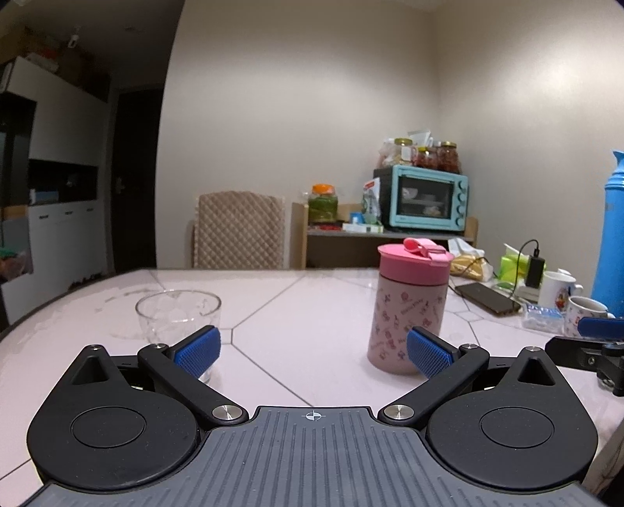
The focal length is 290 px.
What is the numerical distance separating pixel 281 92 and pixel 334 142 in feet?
1.281

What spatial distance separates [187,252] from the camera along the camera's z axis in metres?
1.435

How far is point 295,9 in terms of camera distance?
4.080ft

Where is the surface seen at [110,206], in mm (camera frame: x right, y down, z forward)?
(-2186, -535, 2559)

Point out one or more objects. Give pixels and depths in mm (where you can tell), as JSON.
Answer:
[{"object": "glass", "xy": [178, 324]}, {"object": "pink bottle", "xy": [408, 308], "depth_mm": 296}, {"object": "tabletop", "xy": [312, 312], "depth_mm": 492}]

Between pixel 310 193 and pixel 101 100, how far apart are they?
101.84 inches

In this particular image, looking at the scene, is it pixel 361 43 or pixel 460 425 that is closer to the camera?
pixel 460 425

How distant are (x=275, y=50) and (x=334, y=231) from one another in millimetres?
1054

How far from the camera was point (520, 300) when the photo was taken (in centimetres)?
53.1

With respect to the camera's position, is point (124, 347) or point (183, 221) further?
point (183, 221)

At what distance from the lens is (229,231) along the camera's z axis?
51.49 inches

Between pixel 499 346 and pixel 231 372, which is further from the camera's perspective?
pixel 499 346

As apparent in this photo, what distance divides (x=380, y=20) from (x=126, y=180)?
9.103ft

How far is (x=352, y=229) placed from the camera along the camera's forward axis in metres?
1.248

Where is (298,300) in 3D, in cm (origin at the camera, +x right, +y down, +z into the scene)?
(-2.9, 8.2, 54.7)

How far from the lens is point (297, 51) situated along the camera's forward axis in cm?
131.3

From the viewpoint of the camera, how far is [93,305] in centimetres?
41.6

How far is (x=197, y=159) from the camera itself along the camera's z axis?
1351 millimetres
